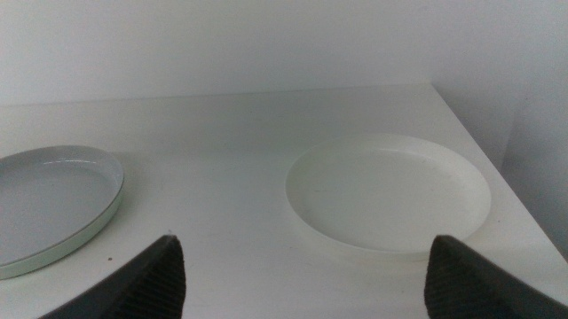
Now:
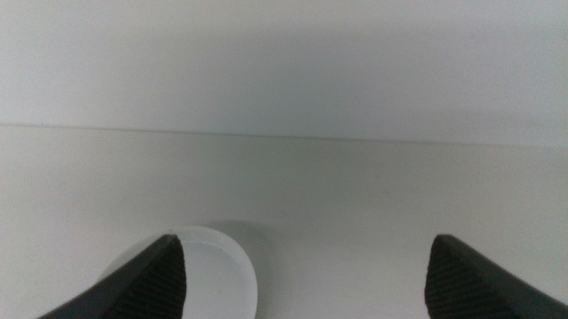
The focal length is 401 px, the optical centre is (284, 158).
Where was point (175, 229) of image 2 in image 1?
[37, 150]
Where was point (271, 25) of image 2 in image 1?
out of view
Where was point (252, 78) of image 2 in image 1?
[130, 25]
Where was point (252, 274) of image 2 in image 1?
[119, 170]
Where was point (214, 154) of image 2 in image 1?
[92, 107]
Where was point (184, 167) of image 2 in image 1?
[57, 117]
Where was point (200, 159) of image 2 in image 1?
[76, 111]
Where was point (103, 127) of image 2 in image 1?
out of view
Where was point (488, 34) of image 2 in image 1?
out of view
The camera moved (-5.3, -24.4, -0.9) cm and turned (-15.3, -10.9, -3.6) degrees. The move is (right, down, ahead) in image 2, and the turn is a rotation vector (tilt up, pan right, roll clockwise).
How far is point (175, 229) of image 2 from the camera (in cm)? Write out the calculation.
Match in image 1: (37, 150)
Lens distortion: small
With the camera's turn undone = (37, 150) rotated by (15.3, 10.9, 3.6) degrees = (128, 33)
Parallax in y = 33 - 229 = -196 px
Pixels from centre = 33 - 158 = -125 px
Depth = (focal length · move down - pixels from centre · move ahead) / parallax = (401 · (-24.4) - (-125) · (-0.9)) / (-196) = (-9784.4 - 112.5) / (-196) = -9896.9 / (-196) = 50.5 cm
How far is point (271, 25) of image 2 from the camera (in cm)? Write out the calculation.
Match in image 1: out of view, so can't triangulate
Depth ≈ 48.8 cm
